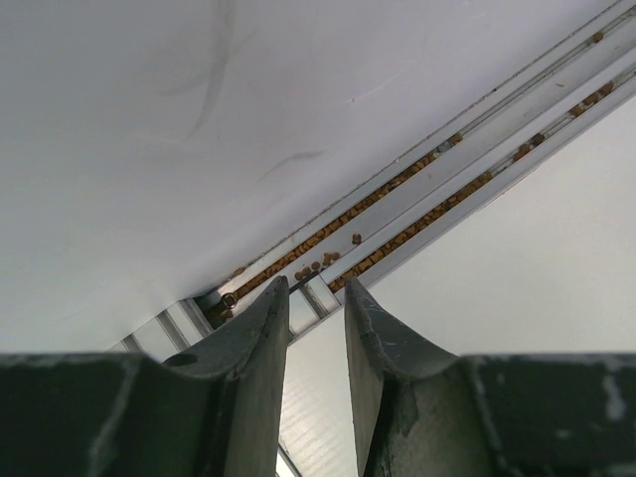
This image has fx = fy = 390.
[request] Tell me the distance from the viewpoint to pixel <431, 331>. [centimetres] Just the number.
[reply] 27.2
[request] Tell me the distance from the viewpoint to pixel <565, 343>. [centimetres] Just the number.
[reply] 26.9
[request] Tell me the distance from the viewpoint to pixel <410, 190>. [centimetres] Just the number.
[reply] 32.3
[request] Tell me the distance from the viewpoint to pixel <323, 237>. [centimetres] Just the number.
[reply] 32.2
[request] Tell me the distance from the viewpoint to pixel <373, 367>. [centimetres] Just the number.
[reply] 7.0
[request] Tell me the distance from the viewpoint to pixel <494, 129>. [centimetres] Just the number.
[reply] 32.6
